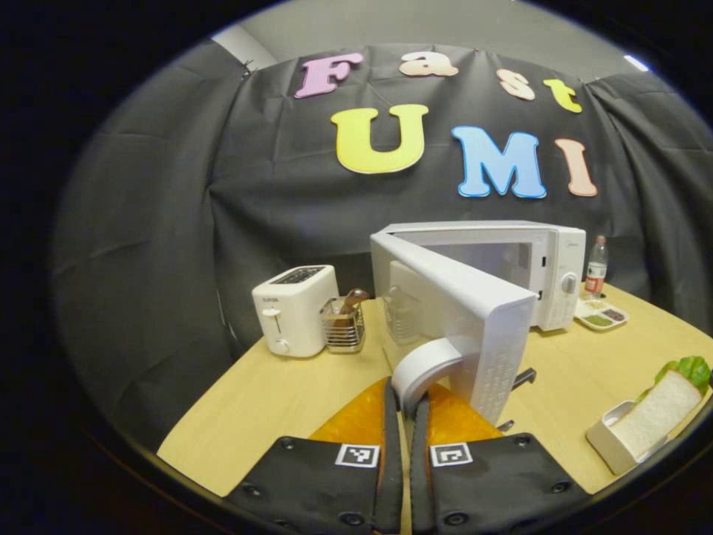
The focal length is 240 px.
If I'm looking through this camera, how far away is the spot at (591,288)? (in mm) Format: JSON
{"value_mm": 463}
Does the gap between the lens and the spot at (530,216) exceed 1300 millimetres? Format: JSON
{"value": false}
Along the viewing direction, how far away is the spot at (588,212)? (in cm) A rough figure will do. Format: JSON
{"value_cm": 62}
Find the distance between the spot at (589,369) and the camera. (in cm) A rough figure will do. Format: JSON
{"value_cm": 24}
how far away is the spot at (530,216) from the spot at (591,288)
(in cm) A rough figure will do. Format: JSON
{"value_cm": 38}
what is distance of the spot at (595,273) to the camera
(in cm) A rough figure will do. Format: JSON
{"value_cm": 44}
